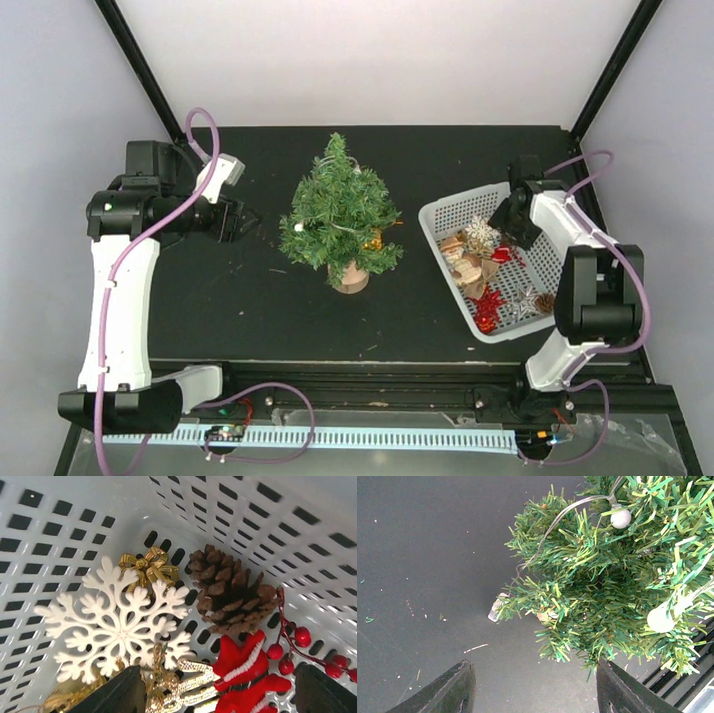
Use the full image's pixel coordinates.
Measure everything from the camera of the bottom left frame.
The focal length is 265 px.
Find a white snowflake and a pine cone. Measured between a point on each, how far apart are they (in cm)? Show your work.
White snowflake: at (117, 621), depth ≈ 14.3 cm
Pine cone: at (228, 589), depth ≈ 12.3 cm
Gap across the image ≈ 6.1 cm
Depth gap = 14.3 − 12.3 = 2.0 cm
Distance = √(gap across the image² + depth gap²) = √(6.1² + 2.0²) = 6.4 cm
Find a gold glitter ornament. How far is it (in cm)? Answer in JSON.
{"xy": [182, 691], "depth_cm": 15.9}
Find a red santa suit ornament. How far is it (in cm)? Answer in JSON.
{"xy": [251, 686], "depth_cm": 14.1}
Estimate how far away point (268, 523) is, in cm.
7.9
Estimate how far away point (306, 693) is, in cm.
8.4
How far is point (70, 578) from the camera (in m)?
0.14
